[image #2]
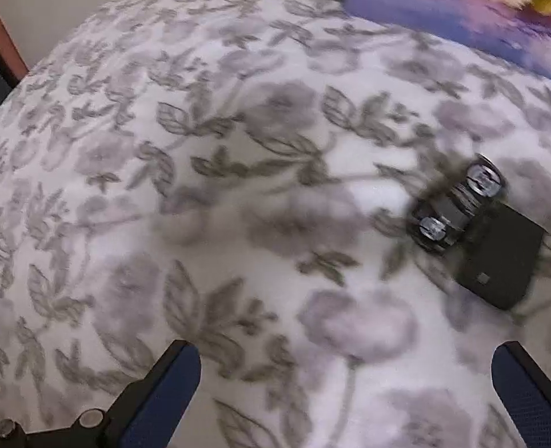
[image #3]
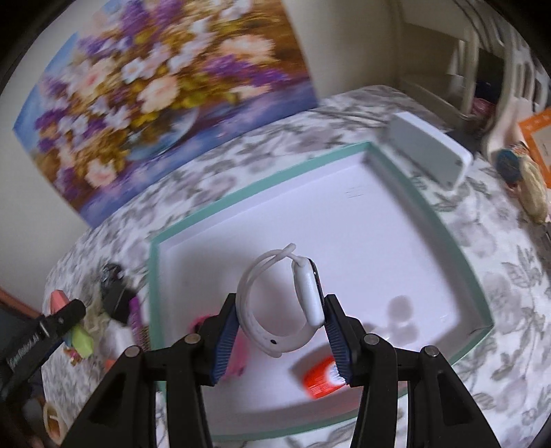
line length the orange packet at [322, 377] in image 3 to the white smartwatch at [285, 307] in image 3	7.2 cm.
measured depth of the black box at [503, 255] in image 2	16.4 cm.
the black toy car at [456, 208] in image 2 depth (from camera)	18.5 cm.
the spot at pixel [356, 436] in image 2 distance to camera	16.2 cm.
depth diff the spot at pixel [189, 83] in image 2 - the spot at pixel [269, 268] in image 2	10.6 cm.
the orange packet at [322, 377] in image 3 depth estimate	12.8 cm.
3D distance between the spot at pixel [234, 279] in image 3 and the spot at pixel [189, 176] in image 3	22.0 cm.
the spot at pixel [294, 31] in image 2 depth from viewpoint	33.6 cm.
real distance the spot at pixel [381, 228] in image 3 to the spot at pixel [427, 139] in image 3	12.7 cm.
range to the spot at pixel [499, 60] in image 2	27.3 cm.
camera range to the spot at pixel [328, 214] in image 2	22.6 cm.
